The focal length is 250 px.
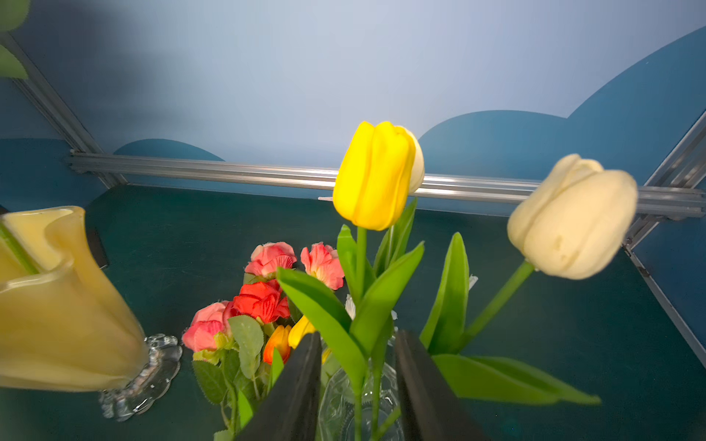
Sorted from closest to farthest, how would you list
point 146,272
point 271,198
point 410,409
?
1. point 410,409
2. point 146,272
3. point 271,198

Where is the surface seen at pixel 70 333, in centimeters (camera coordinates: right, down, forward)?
(-24.6, 10.2, 21.5)

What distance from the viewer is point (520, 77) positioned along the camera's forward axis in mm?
352

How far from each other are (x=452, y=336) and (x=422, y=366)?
0.262 feet

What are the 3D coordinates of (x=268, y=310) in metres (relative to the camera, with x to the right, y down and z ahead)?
(-0.115, 0.130, 0.338)

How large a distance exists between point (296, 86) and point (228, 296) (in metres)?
0.352

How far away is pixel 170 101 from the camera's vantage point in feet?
1.639

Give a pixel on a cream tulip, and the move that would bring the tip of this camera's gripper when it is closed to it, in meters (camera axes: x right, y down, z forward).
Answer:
(573, 218), offset (0.082, -0.047, -0.003)

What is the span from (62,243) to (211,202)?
1.294ft

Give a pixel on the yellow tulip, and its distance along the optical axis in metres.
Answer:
(376, 176), 0.118 metres

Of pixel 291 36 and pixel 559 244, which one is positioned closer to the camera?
pixel 559 244

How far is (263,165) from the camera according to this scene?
0.526 meters

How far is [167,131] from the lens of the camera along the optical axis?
0.548m

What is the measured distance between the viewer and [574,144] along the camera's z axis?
39.8 centimetres

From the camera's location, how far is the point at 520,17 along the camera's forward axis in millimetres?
311

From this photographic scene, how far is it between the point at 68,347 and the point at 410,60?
48.7 cm

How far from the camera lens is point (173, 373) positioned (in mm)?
333

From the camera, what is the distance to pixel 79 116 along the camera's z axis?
1.840 feet

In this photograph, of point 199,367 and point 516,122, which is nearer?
point 199,367
